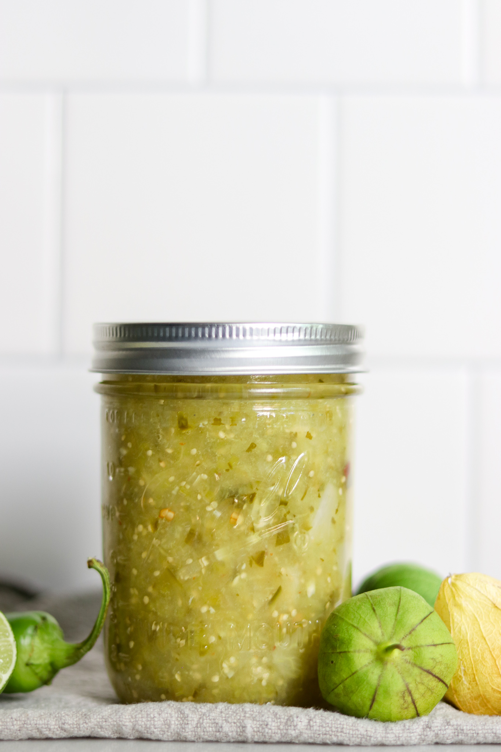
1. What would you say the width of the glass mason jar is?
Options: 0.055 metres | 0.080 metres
0.080 metres
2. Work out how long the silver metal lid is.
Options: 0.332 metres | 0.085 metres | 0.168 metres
0.085 metres
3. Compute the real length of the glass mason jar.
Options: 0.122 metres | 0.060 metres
0.122 metres
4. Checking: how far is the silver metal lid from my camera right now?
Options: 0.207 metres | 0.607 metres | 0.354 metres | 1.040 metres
0.354 metres
